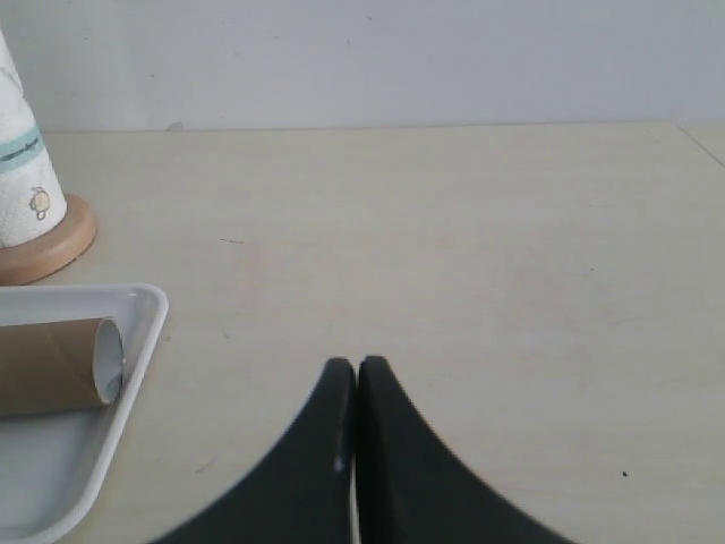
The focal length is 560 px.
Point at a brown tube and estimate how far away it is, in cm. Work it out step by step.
Location: (64, 365)
Opposite edges: (56, 323), (64, 411)
Span in the image = sqrt((64 - 56)^2 + (411 - 323)^2) = 88 px
Real span ≈ 5.0 cm
Distance = focal length * real span / span in the image = 560 * 5.0 / 88 = 31.8 cm
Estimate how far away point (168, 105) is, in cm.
65.8
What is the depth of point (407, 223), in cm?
49.9
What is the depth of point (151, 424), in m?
0.328
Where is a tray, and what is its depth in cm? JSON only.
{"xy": [57, 456], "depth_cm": 31.1}
